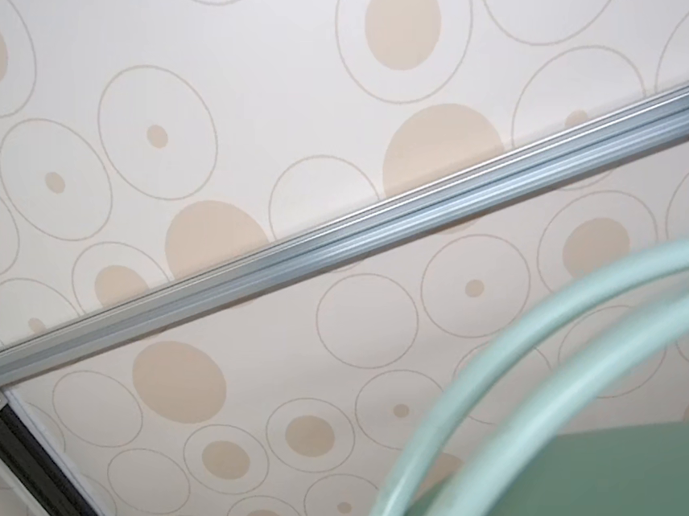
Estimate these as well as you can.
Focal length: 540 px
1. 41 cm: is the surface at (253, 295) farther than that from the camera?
Yes
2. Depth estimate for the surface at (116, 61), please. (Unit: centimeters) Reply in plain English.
The distance between the lens and the surface at (116, 61) is 47 cm.
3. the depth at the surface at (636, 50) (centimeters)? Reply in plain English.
From the lens, the surface at (636, 50) is about 43 cm away.
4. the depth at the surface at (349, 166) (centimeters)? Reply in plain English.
Looking through the camera, the surface at (349, 166) is about 49 cm away.
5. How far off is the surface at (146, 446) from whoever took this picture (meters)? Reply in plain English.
Relative to the camera, the surface at (146, 446) sits at a depth of 0.63 m.
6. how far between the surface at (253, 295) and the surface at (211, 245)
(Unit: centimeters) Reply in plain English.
The surface at (211, 245) lies at a distance from the surface at (253, 295) of about 6 cm.
